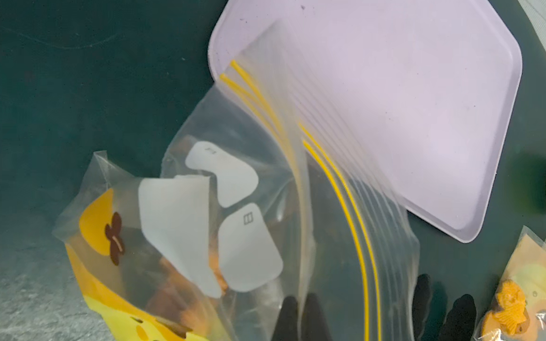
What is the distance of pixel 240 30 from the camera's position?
0.235 metres

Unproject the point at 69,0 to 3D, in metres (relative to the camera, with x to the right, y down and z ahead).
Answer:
(-0.121, -0.096, 0.193)

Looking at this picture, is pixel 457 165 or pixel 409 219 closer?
pixel 409 219

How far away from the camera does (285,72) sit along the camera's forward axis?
0.253 meters

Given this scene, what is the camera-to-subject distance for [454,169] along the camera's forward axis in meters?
0.365

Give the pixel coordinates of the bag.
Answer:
(340, 259)

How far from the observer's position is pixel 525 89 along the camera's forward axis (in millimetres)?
432

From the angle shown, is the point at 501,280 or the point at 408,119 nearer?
the point at 408,119

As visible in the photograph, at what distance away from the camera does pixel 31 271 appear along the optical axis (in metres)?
0.200

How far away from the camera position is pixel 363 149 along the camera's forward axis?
29.7 cm

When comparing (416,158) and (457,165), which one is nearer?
(416,158)

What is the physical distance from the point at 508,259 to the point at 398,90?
0.308m

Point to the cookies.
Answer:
(170,298)

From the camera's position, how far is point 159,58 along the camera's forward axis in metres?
0.217

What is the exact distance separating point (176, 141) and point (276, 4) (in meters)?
0.130

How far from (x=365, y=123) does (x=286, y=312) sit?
0.782 ft

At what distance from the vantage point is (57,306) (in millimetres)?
207

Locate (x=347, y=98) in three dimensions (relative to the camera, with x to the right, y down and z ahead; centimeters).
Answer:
(7.0, -6.4, 28.6)

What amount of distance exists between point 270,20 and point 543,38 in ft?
1.584
